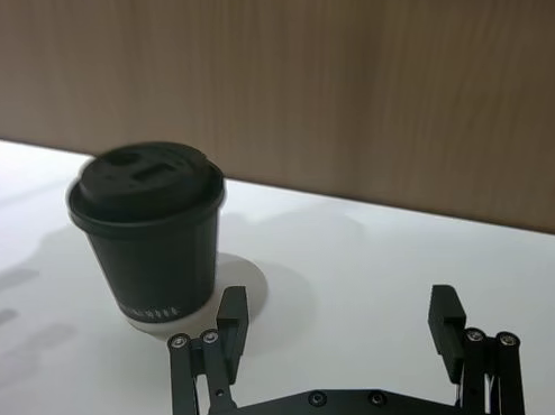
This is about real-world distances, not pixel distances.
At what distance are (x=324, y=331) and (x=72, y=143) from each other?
389 mm

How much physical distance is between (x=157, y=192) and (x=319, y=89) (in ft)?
0.695

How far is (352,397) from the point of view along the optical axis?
0.115 m

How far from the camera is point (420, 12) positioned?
340 millimetres

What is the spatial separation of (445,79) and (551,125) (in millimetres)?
95

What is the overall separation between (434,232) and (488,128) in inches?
4.11

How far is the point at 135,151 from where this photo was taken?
0.904 feet

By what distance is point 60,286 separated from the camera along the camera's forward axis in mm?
354

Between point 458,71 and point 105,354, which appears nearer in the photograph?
point 105,354

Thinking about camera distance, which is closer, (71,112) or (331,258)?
(331,258)

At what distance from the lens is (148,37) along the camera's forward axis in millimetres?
431

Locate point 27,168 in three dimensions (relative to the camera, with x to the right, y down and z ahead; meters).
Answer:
(-0.278, -0.043, 0.512)

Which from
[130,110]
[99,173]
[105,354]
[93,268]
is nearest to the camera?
[99,173]

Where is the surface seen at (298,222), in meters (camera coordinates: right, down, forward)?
(0.020, 0.015, 0.424)

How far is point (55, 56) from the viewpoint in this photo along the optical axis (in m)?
0.477

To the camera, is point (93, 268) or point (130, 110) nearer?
point (93, 268)

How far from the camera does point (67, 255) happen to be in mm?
388

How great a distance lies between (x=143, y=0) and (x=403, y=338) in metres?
0.370

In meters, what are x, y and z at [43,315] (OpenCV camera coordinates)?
(-0.168, 0.078, 0.328)

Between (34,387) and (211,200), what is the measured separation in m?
0.160

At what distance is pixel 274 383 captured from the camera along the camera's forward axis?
27.2 centimetres

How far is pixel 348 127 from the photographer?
40.9 centimetres

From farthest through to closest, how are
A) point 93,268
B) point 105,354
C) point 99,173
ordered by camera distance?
point 93,268 → point 105,354 → point 99,173
